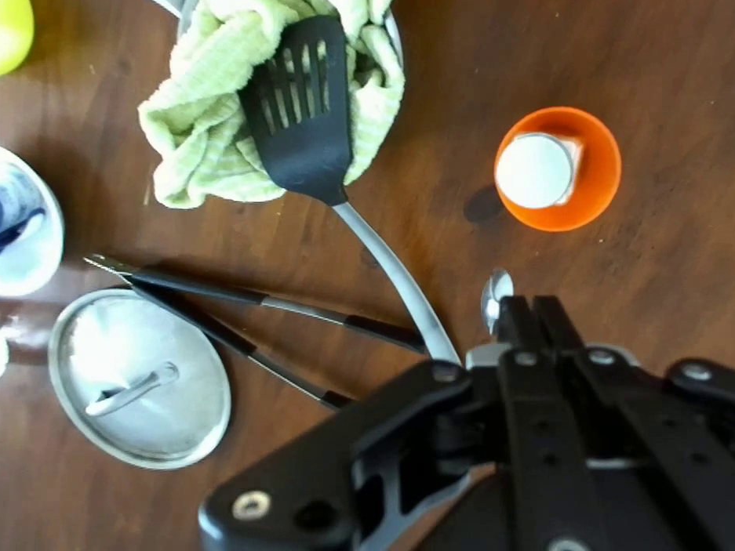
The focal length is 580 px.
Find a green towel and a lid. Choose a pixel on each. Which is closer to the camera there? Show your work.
Green towel: at (196, 143), depth ~ 37.0 cm
Lid: at (141, 378), depth ~ 55.9 cm
Depths: 37.0 < 55.9
Answer: green towel
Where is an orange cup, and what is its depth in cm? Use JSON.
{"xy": [600, 175], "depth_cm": 36.6}
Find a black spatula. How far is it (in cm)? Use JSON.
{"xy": [307, 135], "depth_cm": 36.7}
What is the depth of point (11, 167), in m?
0.500
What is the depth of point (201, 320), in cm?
51.6
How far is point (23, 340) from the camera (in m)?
0.582
